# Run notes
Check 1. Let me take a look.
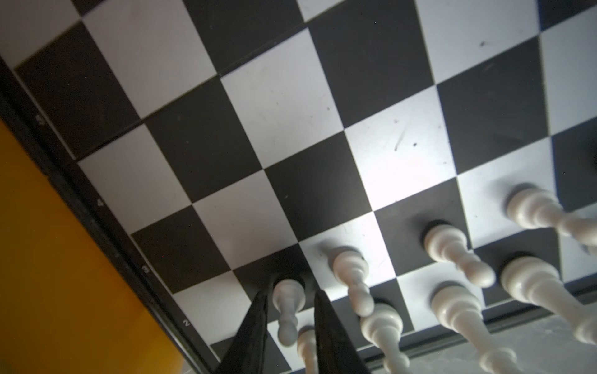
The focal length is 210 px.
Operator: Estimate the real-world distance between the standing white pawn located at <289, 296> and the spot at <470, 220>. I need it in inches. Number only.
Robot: 3
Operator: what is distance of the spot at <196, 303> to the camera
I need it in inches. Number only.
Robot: 4
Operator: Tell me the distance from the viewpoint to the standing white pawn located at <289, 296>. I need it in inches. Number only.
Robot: 4
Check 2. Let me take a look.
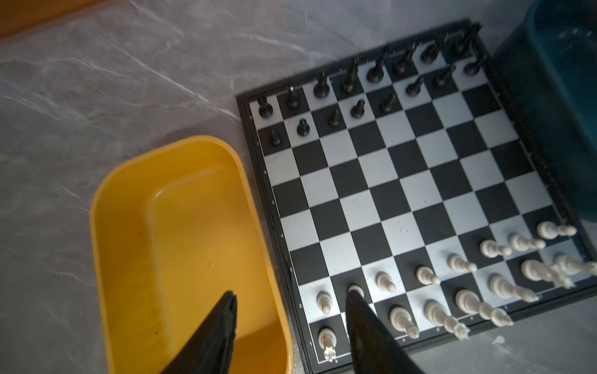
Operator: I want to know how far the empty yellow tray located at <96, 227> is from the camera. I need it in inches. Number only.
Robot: 8
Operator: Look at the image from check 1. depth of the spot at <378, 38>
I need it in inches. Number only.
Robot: 3
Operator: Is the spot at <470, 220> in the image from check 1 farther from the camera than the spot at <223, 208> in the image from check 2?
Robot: no
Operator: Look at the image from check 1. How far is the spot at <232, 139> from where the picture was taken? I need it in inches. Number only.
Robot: 3
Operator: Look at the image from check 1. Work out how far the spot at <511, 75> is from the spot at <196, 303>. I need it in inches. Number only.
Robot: 6
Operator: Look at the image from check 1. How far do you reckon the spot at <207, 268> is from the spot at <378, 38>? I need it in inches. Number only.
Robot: 5
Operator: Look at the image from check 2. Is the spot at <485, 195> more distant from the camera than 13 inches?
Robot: no
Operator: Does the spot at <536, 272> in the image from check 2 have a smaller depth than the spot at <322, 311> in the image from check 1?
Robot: no
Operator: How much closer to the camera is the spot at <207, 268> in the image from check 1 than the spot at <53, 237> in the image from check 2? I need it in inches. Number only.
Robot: 7
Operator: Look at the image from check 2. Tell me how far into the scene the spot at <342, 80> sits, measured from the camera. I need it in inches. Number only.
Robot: 10
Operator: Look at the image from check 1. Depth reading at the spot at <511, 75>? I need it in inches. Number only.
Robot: 3
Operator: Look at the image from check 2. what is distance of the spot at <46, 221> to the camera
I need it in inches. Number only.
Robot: 11
